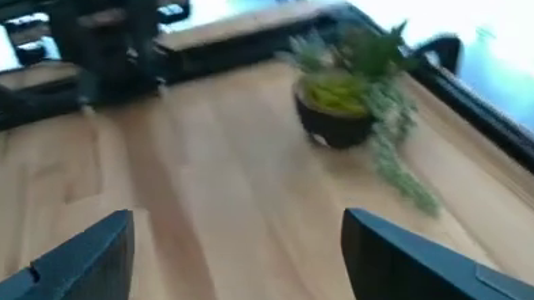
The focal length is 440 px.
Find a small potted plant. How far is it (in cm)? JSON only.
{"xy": [353, 107], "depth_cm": 43.4}
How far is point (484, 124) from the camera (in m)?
0.47
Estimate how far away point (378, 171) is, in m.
0.45
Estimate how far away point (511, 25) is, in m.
2.30
